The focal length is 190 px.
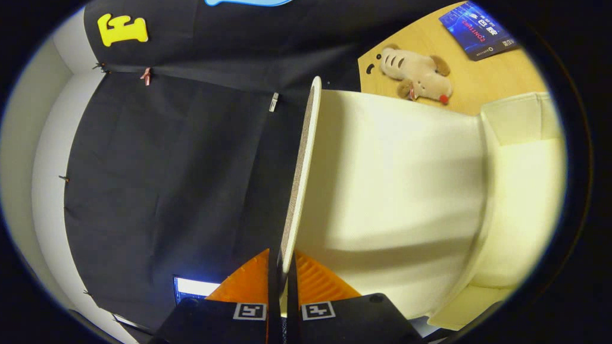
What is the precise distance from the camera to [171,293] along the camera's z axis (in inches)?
21.21

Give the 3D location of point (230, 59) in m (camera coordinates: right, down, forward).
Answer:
(-0.324, -0.583, 0.692)

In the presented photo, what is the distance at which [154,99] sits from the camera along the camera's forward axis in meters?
0.640

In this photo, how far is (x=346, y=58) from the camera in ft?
2.271

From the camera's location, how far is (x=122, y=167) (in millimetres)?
550

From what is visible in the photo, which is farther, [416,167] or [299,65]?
[299,65]

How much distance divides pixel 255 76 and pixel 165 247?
0.974m

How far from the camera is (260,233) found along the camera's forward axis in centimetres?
75.6

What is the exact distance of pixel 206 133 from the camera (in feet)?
2.392

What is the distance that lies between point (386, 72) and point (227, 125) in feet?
2.165

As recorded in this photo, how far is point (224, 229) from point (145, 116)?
0.679 metres

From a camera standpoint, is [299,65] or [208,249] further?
[299,65]

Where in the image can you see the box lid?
(308, 146)

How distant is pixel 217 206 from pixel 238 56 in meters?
0.752

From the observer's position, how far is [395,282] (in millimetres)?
156

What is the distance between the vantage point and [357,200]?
0.525 ft

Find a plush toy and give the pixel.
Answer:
(414, 74)

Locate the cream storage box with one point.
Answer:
(516, 205)

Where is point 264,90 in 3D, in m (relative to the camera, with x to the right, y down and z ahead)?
(-0.192, -0.458, 0.858)

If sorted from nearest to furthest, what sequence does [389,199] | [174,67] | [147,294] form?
[389,199], [147,294], [174,67]
